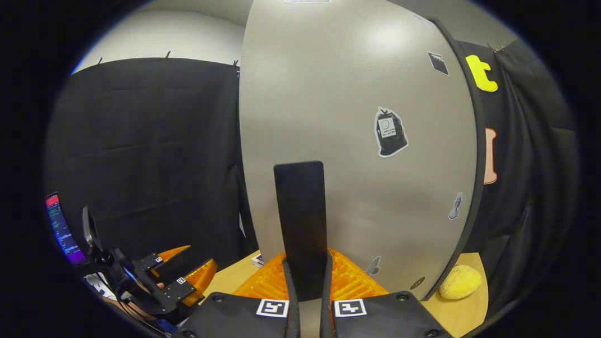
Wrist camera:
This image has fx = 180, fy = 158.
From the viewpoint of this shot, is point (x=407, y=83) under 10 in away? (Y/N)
Y.
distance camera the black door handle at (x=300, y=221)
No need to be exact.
Around 4 in.
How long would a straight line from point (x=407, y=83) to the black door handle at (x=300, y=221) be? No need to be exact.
Around 7 in.
